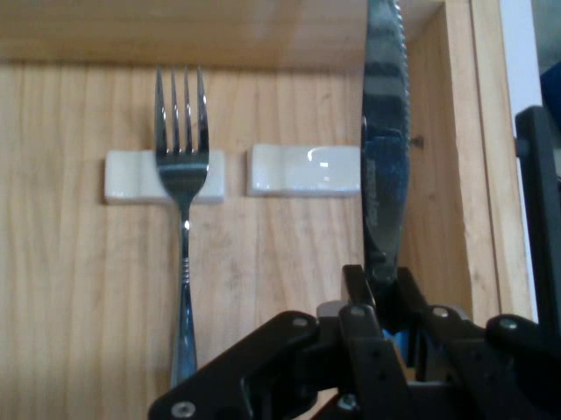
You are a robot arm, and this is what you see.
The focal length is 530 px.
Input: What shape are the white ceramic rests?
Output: They are small rectangular blocks with smooth, rounded edges.
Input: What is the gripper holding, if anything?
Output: The gripper is holding a metal knife with a serrated edge.
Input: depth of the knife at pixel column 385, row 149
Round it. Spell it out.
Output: Seventeen centimetres.
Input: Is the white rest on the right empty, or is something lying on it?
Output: The white rest on the right is empty.
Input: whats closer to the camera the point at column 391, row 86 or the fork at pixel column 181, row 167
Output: The point at column 391, row 86.
